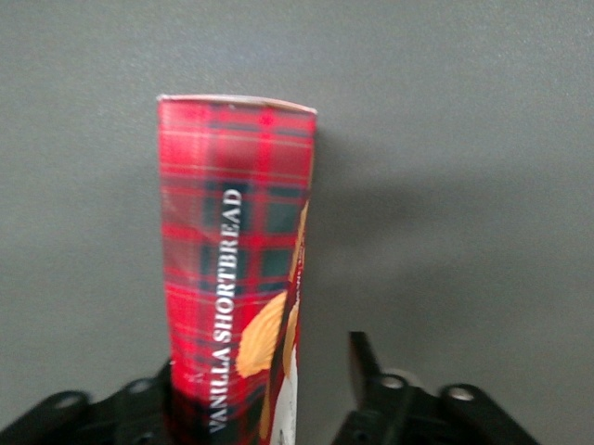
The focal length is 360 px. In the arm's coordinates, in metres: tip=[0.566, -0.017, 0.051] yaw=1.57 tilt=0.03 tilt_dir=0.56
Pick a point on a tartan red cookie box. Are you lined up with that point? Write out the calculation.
Tartan red cookie box: pixel (237, 269)
Spot straight below the gripper: (272, 342)
Error right in the image ≈ -0.005 m
Error up in the image ≈ 0.055 m
Image right, in the arm's axes = (cos(yaw), sin(yaw)) = (cos(1.57), sin(1.57)) = (0.001, 1.000)
Image up, in the arm's axes = (-sin(yaw), cos(yaw)) = (-1.000, 0.001)
Move = error right × image right + error up × image up = -0.005 × (0.001, 1.000) + 0.055 × (-1.000, 0.001) = (-0.055, -0.005) m
New position = tip + move = (0.566, -0.017) + (-0.055, -0.005) = (0.511, -0.022) m
Distance to move = √((-0.055)² + (-0.005)²) = 0.055 m
Lined up (within 0.02 m)? 0.055 ≥ 0.02, so no
